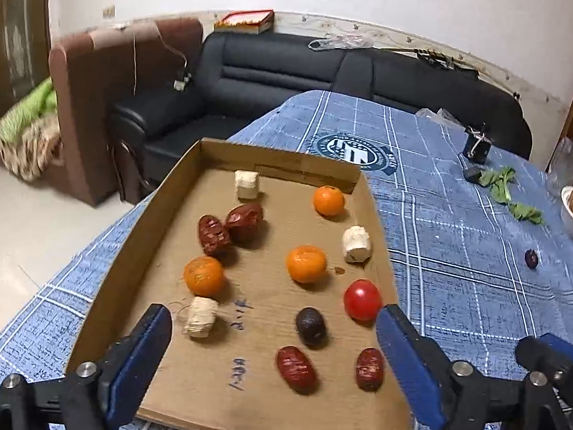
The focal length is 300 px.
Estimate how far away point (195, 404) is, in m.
0.158
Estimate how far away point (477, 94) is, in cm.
106.2
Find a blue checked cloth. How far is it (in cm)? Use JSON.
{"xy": [469, 292], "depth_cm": 25.5}
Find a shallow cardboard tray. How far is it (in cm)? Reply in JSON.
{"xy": [221, 385], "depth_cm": 17.1}
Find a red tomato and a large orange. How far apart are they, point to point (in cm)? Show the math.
Red tomato: at (362, 300), depth ≈ 21.1 cm
Large orange: at (306, 261), depth ≈ 23.1 cm
Gap across the image ≈ 5.0 cm
Depth gap = 23.1 − 21.1 = 2.0 cm
Straight-line distance = √(gap across the image² + depth gap²) = √(5.0² + 2.0²) = 5.4 cm
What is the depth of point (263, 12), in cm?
136.4
